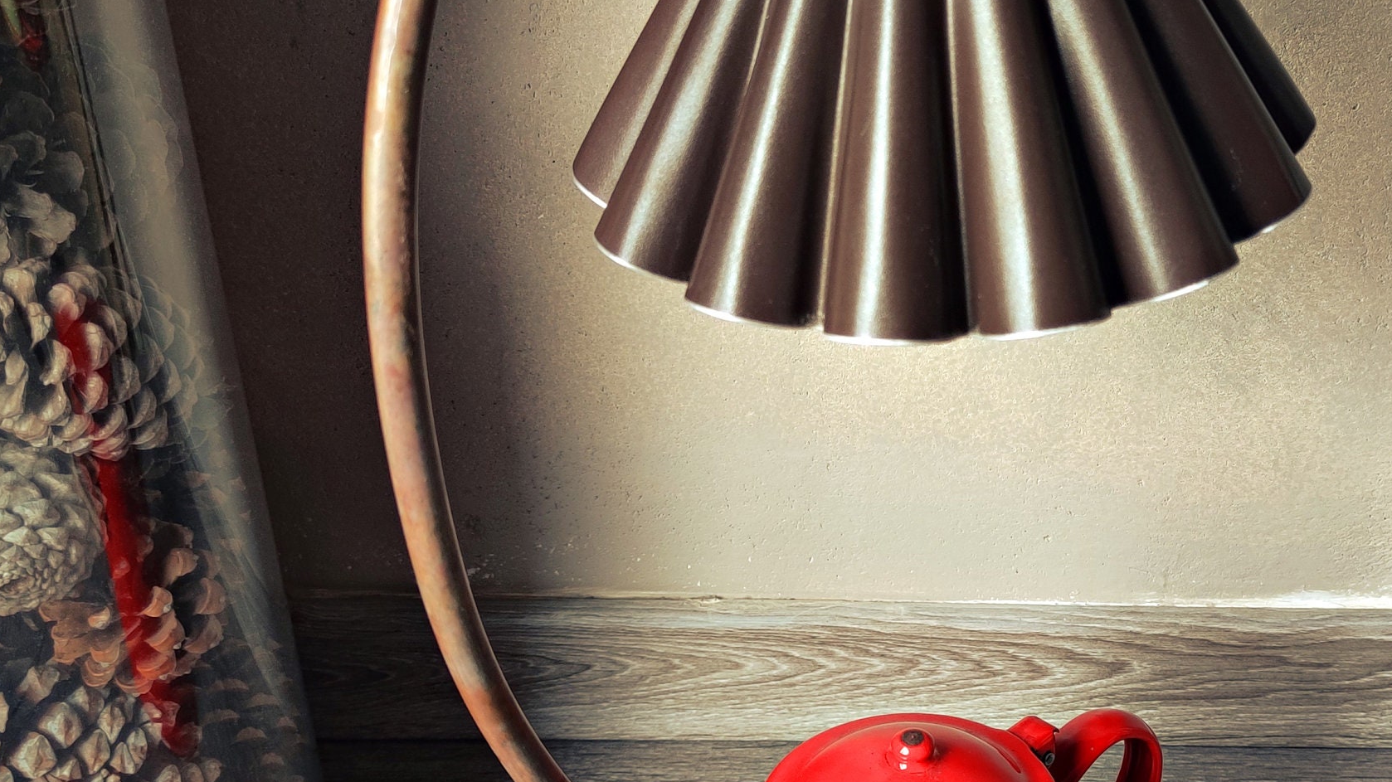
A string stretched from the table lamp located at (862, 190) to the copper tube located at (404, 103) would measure 0.127 meters.
